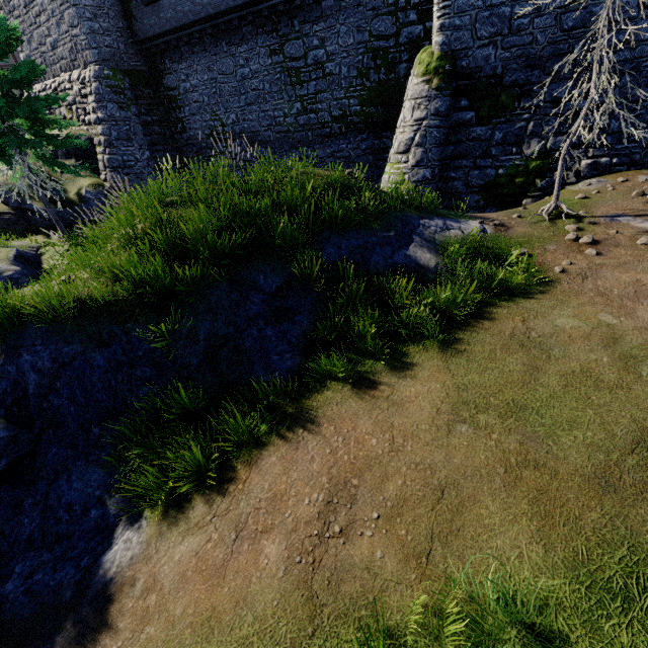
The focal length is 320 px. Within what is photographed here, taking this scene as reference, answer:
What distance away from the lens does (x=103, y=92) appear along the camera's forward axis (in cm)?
1975

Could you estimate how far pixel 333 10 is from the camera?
15.6m

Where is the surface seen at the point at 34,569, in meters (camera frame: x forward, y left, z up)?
(4.69, 4.18, -3.55)

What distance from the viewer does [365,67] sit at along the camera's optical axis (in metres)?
16.3

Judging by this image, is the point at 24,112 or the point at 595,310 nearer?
the point at 595,310

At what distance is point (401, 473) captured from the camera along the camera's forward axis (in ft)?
15.1

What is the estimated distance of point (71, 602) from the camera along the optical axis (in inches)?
166

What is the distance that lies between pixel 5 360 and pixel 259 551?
526 cm

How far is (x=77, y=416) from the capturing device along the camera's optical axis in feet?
18.6

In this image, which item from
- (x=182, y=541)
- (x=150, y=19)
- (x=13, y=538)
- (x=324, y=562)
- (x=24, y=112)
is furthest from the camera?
(x=150, y=19)

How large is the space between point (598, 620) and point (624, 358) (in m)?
3.94

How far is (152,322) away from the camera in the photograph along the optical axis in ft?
20.3

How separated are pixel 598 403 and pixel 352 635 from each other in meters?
4.53

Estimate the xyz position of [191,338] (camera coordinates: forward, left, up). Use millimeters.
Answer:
(6289, 2565, -285)

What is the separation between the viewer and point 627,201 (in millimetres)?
9695

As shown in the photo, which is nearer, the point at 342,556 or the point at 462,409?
the point at 342,556

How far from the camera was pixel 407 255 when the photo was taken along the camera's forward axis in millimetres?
8039

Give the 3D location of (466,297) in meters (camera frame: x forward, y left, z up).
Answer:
(7.15, -3.14, 0.59)

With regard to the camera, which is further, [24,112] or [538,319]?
[24,112]

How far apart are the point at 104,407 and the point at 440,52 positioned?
50.5 feet

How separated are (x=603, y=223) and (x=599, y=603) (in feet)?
31.1

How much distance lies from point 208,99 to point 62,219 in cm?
1214

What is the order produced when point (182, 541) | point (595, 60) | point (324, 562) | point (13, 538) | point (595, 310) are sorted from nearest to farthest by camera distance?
point (324, 562), point (182, 541), point (13, 538), point (595, 310), point (595, 60)
